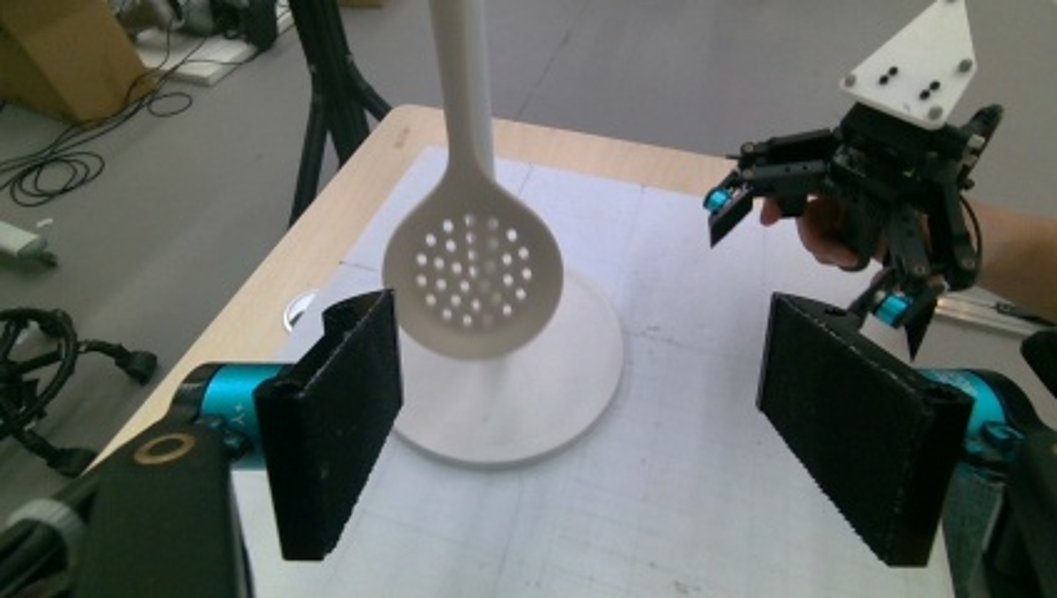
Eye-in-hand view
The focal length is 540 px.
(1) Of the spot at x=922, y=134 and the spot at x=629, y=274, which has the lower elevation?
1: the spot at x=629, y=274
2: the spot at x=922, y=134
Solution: 1
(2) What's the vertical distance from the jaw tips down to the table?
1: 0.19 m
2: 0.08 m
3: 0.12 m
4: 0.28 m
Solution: 4
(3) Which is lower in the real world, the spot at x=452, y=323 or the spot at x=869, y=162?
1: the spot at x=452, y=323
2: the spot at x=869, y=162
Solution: 1
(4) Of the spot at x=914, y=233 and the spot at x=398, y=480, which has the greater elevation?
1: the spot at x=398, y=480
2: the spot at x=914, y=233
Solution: 2
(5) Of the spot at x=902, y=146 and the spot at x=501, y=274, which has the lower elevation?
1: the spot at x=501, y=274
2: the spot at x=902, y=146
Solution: 1
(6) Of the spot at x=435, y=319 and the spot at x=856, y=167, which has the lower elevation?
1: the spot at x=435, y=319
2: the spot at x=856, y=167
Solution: 1
